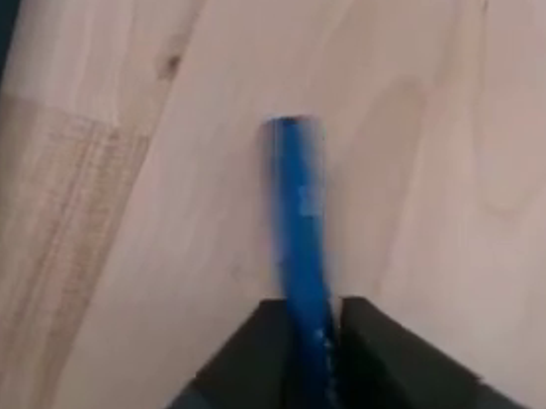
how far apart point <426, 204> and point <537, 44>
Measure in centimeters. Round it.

4

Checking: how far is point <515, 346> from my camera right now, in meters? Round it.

0.10

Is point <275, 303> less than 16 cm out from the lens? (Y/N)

Y

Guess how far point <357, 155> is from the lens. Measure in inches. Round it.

4

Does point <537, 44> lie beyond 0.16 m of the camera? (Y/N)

N

